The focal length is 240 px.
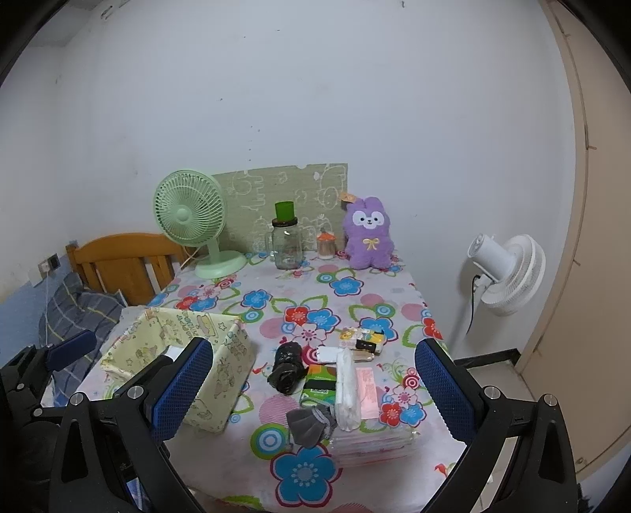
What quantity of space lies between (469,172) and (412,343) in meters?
0.634

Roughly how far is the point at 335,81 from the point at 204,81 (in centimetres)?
43.2

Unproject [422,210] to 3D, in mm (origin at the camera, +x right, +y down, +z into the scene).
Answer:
(360, -199, 734)

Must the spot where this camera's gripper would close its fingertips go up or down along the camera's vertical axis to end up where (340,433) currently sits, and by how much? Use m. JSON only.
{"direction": "down", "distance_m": 0.174}

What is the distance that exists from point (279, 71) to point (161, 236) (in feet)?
2.359

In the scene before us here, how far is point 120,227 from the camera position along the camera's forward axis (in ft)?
2.688

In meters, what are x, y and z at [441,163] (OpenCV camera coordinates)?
(0.416, -0.347, 0.655)

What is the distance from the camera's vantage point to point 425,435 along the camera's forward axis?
0.242 metres

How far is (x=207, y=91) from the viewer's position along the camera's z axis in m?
0.583

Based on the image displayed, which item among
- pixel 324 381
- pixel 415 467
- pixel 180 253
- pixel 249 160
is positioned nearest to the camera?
pixel 415 467

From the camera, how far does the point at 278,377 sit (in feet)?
1.035

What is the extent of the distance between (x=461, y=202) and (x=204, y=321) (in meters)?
0.831

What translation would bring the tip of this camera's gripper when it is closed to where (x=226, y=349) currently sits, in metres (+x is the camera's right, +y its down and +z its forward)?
(-0.118, 0.068, 0.169)

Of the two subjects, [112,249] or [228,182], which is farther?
[112,249]

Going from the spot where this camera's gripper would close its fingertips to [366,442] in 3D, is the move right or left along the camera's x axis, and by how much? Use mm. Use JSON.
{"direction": "right", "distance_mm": 61}

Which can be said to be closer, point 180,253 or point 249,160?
point 249,160

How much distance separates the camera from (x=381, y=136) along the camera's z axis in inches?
25.16

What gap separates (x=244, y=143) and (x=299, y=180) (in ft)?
0.715

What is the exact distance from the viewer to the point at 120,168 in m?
0.700

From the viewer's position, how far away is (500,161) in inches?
24.16

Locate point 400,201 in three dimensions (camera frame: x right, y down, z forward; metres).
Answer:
(0.280, -0.221, 0.728)

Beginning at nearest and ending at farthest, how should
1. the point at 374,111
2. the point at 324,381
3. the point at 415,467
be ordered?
1. the point at 415,467
2. the point at 324,381
3. the point at 374,111

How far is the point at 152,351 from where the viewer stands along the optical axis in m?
0.357

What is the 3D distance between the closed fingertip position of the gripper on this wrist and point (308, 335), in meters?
0.330

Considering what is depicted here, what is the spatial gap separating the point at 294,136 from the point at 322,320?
545 millimetres

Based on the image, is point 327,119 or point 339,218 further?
point 339,218

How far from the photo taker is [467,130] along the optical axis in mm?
587
